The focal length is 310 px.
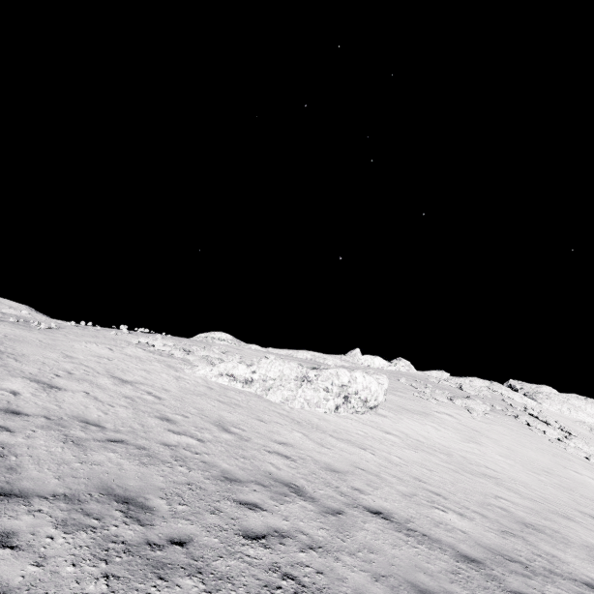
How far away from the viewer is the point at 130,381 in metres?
13.5

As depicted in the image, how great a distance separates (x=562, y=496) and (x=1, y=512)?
2190 cm

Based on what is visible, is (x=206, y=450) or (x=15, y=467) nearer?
(x=15, y=467)

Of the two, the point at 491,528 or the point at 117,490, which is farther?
the point at 491,528

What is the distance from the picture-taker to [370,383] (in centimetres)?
1850

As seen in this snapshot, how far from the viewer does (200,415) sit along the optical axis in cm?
1178

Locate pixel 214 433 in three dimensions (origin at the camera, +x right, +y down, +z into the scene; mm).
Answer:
(-2765, 4649, 10300)

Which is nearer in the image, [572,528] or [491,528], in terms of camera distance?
[491,528]

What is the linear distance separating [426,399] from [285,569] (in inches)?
997

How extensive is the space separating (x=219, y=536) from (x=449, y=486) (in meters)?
10.7

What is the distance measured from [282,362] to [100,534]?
1430 cm

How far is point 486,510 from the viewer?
10817mm

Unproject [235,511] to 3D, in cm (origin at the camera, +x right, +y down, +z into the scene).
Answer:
(-121, 428, 607)

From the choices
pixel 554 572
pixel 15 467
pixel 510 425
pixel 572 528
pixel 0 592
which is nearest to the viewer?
pixel 0 592

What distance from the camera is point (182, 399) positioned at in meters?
13.1

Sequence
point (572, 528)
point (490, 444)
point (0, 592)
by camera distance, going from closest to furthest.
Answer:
1. point (0, 592)
2. point (572, 528)
3. point (490, 444)

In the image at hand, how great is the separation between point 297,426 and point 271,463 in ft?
16.1

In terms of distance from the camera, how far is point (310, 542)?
5712 millimetres

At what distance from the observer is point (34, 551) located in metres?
3.77

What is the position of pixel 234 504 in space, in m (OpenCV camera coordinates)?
(-1.28, 4.31, 6.32)

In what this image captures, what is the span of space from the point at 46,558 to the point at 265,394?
44.6ft

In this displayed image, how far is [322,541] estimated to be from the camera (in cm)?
587

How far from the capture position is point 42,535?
407 centimetres
